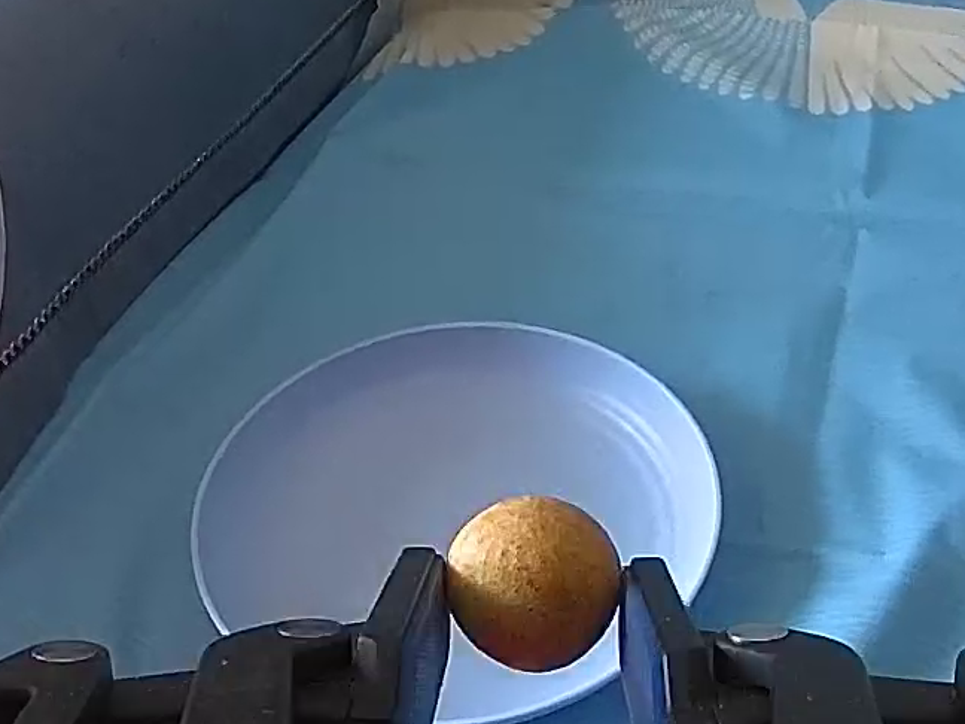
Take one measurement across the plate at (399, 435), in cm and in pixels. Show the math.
Physical size ~ 20.0 cm
Opposite edges: (200, 487), (710, 452)
Apparent size = sqrt((710 - 200)**2 + (487 - 452)**2) = 511 px
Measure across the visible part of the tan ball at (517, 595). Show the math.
Physical size ~ 2.1 cm
Opposite edges: (472, 642), (593, 520)
Apparent size = sqrt((593 - 472)**2 + (642 - 520)**2) = 172 px
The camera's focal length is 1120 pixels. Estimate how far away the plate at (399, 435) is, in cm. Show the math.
Distance from the camera = focal length * physical size / apparent size = 1120 * 20.0 / 511 = 43.8 cm
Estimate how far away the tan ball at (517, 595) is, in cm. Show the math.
Distance from the camera = focal length * physical size / apparent size = 1120 * 2.1 / 172 = 13.7 cm
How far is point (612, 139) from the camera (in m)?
0.64
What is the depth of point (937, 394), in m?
0.46
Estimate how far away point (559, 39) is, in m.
0.74
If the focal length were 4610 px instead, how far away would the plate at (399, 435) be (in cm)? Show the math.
Distance from the camera = focal length * physical size / apparent size = 4610 * 20.0 / 511 = 180.4 cm
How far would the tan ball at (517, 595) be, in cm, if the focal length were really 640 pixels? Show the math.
Distance from the camera = focal length * physical size / apparent size = 640 * 2.1 / 172 = 7.8 cm
